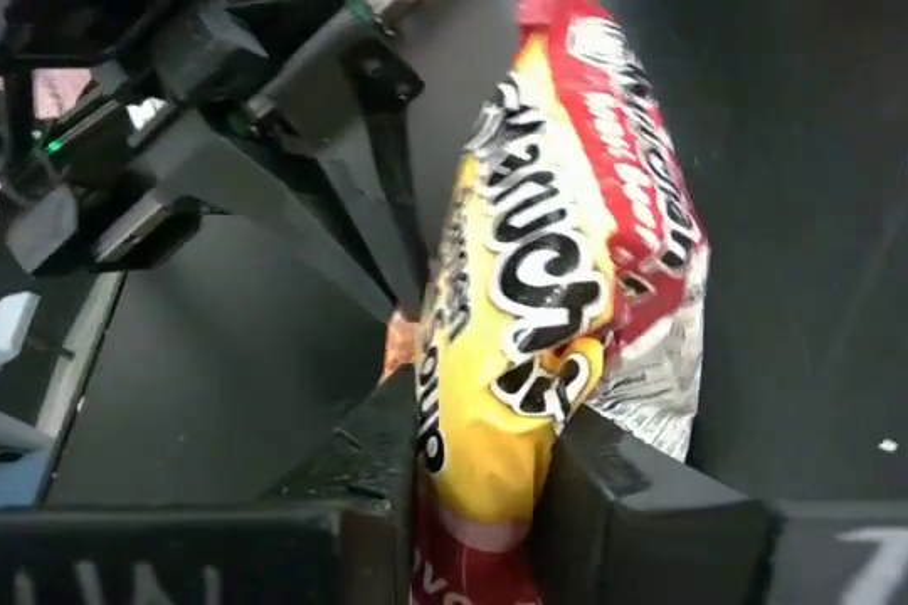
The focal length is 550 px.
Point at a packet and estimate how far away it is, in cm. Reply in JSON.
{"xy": [572, 242], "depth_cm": 8.1}
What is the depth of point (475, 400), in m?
0.078
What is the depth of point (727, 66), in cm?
17.3
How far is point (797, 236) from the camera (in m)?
0.136
